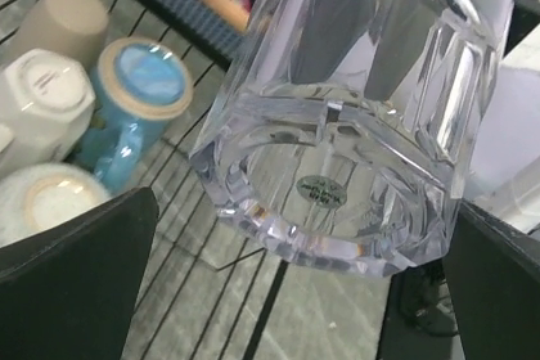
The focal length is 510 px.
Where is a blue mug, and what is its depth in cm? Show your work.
Location: (143, 86)
Edges: (91, 82), (159, 135)
Apparent size = √((159 − 91)² + (135 − 82)²) = 86 px
Physical size ≈ 7.0 cm
Depth = focal length × physical size ÷ apparent size = 510 × 7.0 ÷ 86 = 41.5 cm
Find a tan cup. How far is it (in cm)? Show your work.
Location: (66, 23)
Edges: (22, 23), (106, 29)
Apparent size = √((106 − 22)² + (29 − 23)²) = 84 px
Physical size ≈ 6.9 cm
Depth = focal length × physical size ÷ apparent size = 510 × 6.9 ÷ 84 = 41.9 cm
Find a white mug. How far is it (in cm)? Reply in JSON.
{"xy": [31, 113], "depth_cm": 36.0}
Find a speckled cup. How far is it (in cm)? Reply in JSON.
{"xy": [40, 197], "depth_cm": 35.9}
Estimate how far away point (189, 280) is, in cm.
52.0
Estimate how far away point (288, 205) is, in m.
0.128
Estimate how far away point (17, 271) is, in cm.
8.4
